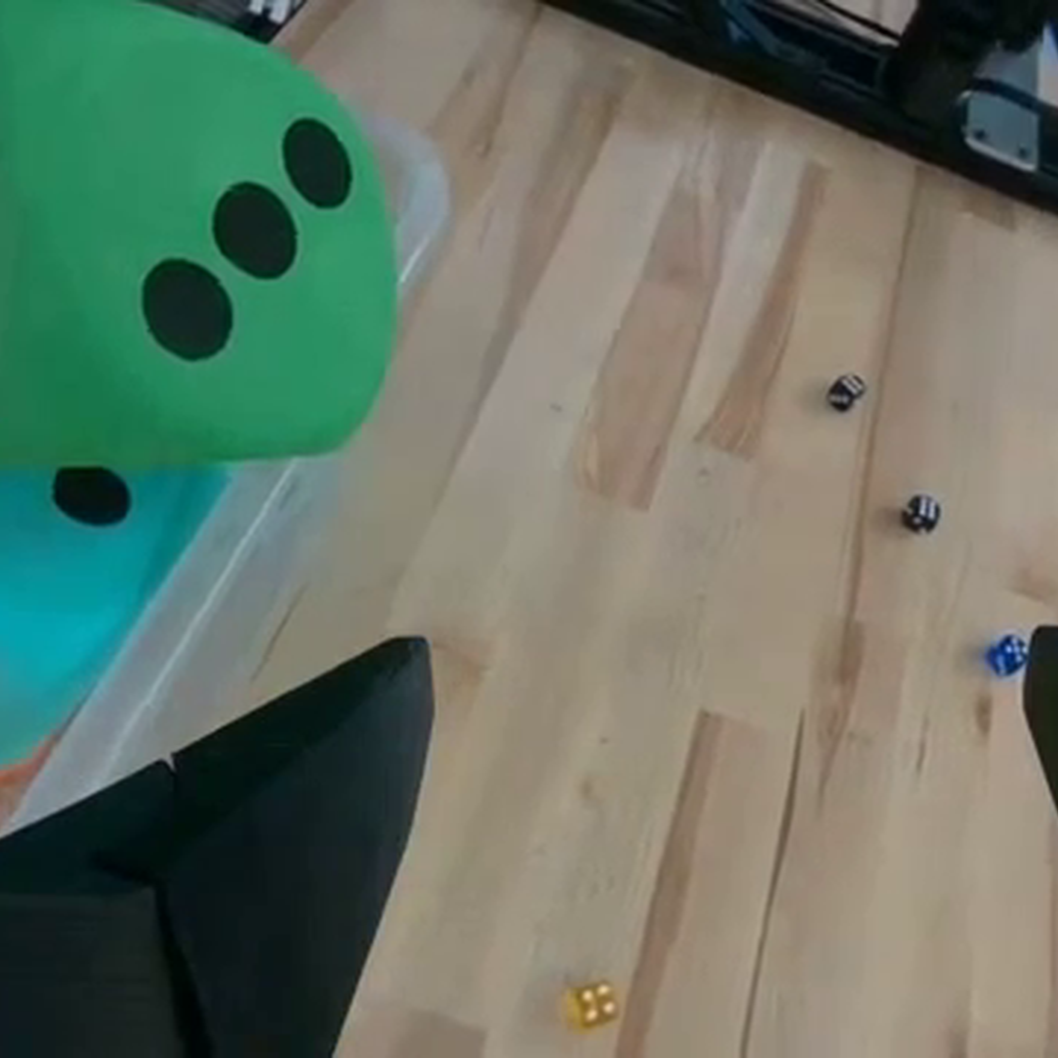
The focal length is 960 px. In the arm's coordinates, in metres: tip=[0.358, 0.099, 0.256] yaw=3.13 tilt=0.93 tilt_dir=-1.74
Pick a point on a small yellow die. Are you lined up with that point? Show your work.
Small yellow die: at (592, 1009)
Where the gripper would land, going straight down: (530, 975)
Error right in the image ≈ 0.022 m
Error up in the image ≈ -0.011 m
Image right, in the arm's axes = (cos(yaw), sin(yaw)) = (cos(3.13), sin(3.13)) = (-1.000, 0.012)
Image up, in the arm's axes = (-sin(yaw), cos(yaw)) = (-0.012, -1.000)
Move = error right × image right + error up × image up = 0.022 × (-1.000, 0.012) + (-0.011) × (-0.012, -1.000) = (-0.022, 0.011) m
Target = tip + move = (0.358, 0.099) + (-0.022, 0.011) = (0.336, 0.110) m
Distance to move = √((-0.022)² + 0.011²) = 0.025 m
Lined up (within 0.02 m)? 0.025 ≥ 0.02, so no
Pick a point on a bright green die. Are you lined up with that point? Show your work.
Bright green die: at (110, 274)
Where the gripper would land, going straight down: (530, 975)
Error right in the image ≈ -0.094 m
Error up in the image ≈ 0.068 m
Image right, in the arm's axes = (cos(yaw), sin(yaw)) = (cos(3.13), sin(3.13)) = (-1.000, 0.012)
Image up, in the arm's axes = (-sin(yaw), cos(yaw)) = (-0.012, -1.000)
Move = error right × image right + error up × image up = -0.094 × (-1.000, 0.012) + 0.068 × (-0.012, -1.000) = (0.093, -0.069) m
Target = tip + move = (0.358, 0.099) + (0.093, -0.069) = (0.451, 0.030) m
Distance to move = √(0.093² + (-0.069)²) = 0.116 m
Lined up (within 0.02 m)? 0.116 ≥ 0.02, so no
